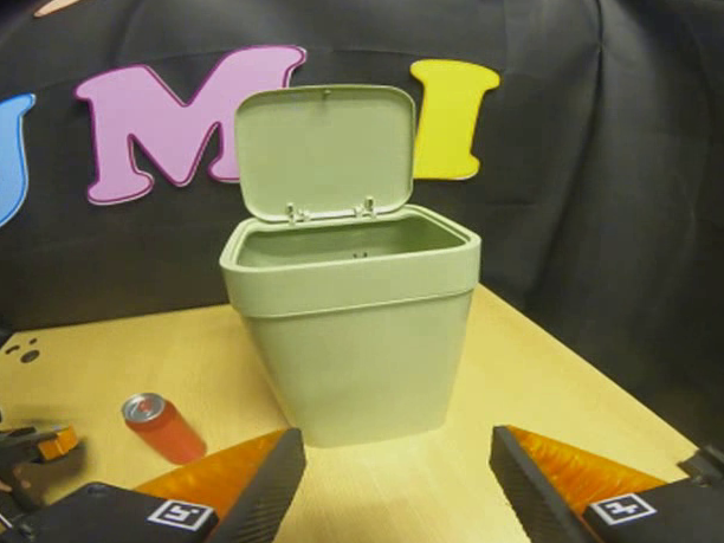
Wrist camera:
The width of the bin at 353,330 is 20.8cm.
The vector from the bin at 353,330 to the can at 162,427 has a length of 24.7cm.
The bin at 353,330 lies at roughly 30.4cm from the camera.
